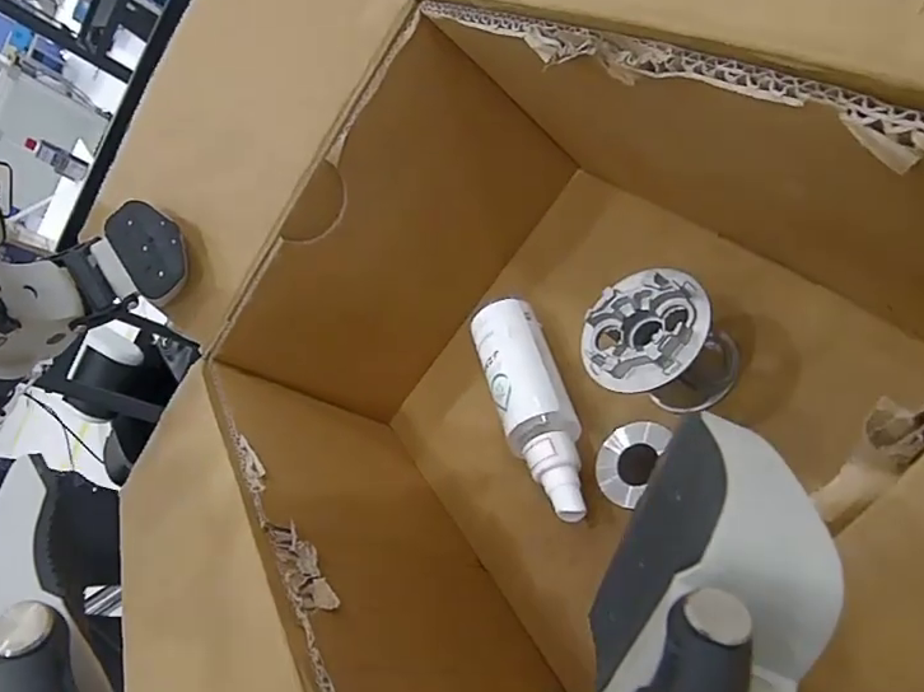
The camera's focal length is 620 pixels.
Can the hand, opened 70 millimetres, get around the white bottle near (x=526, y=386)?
Yep
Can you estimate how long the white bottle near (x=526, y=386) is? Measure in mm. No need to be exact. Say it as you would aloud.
One hundred thirty-one millimetres
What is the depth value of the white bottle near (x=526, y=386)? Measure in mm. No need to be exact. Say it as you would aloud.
Three hundred thirty millimetres
